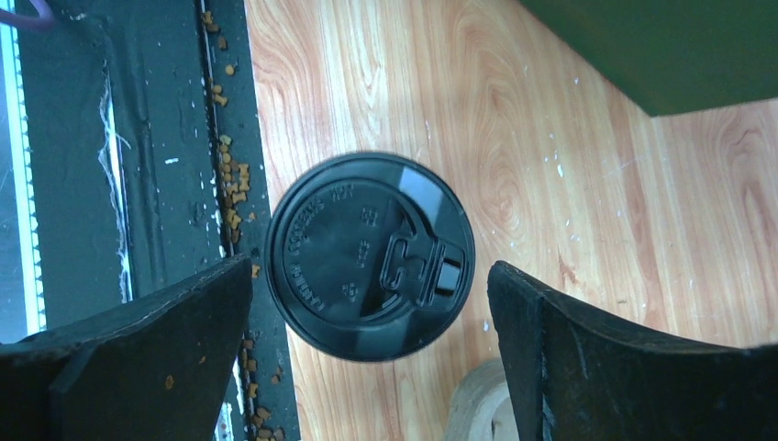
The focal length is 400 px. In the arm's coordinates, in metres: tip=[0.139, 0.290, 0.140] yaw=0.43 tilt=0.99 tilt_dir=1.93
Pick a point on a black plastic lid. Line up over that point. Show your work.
Black plastic lid: pixel (371, 245)
Where the gripper would land: (368, 265)
Gap right in the picture ≈ 0.001 m
Gap up in the picture ≈ 0.007 m
Picture right, in the arm's axes = (cos(yaw), sin(yaw)) = (cos(0.43), sin(0.43)) = (0.909, 0.417)
Picture up, in the arm's axes = (-sin(yaw), cos(yaw)) = (-0.417, 0.909)
Move = gap right × picture right + gap up × picture up = 0.001 × (0.909, 0.417) + 0.007 × (-0.417, 0.909) = (-0.002, 0.007) m
Target = tip + move = (0.139, 0.290) + (-0.002, 0.007) = (0.137, 0.297) m
Length of the move = √((-0.002)² + 0.007²) = 0.007 m
Lined up to begin with (within 0.02 m)? 0.007 < 0.02, so yes
